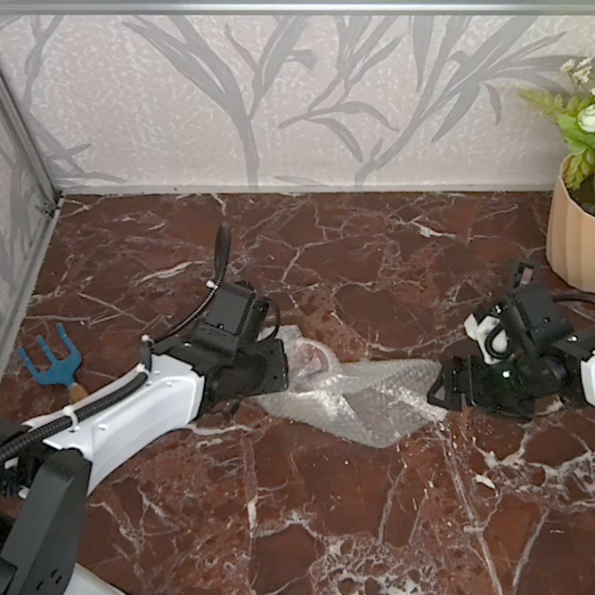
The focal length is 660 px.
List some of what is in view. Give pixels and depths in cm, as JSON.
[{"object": "white mug red interior", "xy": [310, 362], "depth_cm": 91.8}]
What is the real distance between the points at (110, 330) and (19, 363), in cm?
14.0
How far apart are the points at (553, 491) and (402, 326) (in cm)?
32.0
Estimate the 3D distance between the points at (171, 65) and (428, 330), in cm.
59.8
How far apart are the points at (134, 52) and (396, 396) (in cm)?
67.8
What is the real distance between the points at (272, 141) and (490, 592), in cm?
79.0
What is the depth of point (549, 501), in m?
0.871
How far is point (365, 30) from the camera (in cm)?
102.8
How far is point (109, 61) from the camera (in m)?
1.059
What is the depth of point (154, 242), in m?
1.159
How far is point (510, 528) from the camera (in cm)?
85.0
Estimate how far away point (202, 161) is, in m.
1.217
